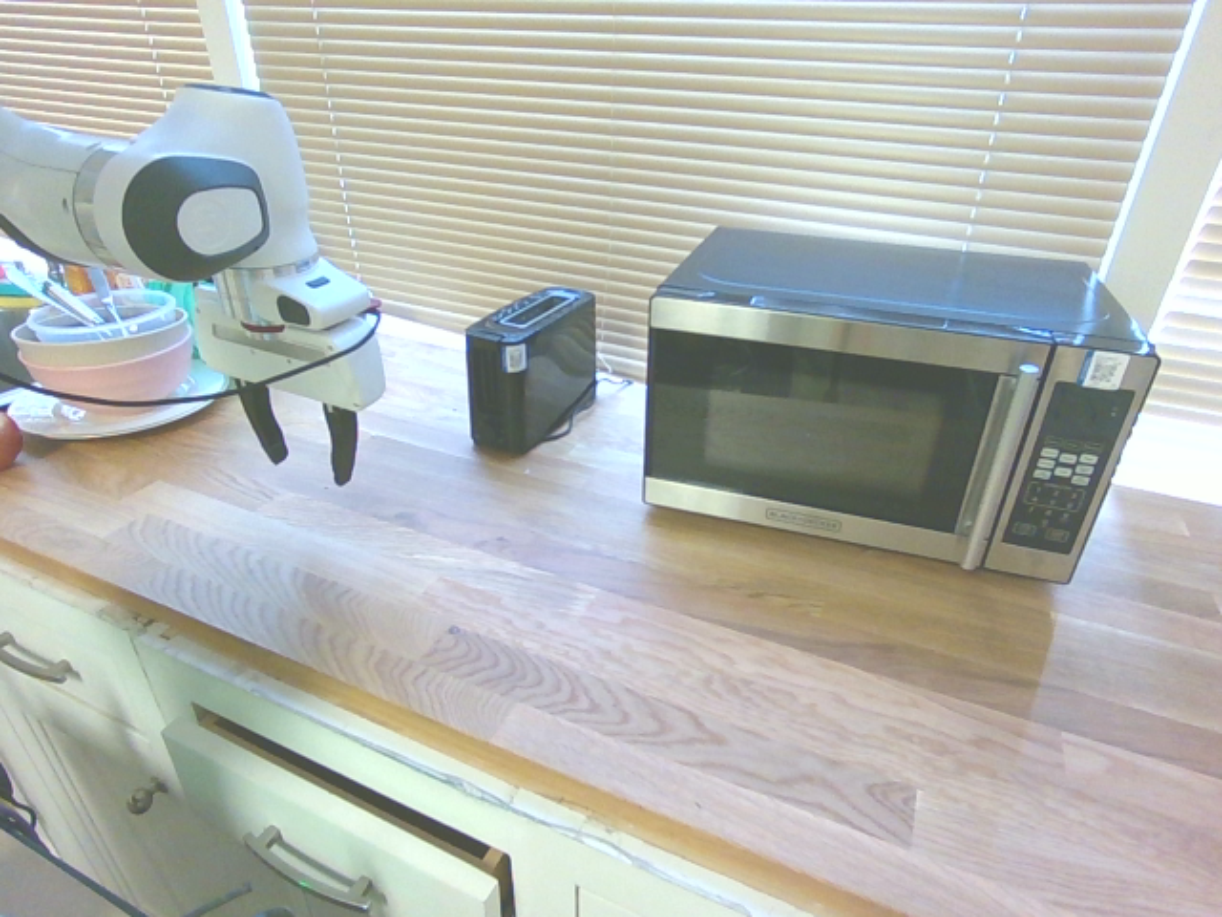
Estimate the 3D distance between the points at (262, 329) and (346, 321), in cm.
8.0
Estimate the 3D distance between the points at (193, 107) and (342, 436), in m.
0.29
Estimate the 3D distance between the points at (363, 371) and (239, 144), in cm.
19.2
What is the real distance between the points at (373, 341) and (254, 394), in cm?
15.8
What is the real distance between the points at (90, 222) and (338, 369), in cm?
19.7
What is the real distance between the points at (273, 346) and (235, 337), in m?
0.05
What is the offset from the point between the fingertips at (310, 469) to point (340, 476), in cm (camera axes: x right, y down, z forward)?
4.1, 0.7, -2.9
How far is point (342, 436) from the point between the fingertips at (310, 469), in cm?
7.9
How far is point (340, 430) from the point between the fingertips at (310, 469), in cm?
8.6
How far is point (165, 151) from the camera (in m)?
0.51
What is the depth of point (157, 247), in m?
0.51
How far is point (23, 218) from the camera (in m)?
0.54
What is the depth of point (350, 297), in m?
0.64
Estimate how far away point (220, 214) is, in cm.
53.7
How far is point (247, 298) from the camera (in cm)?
62.3
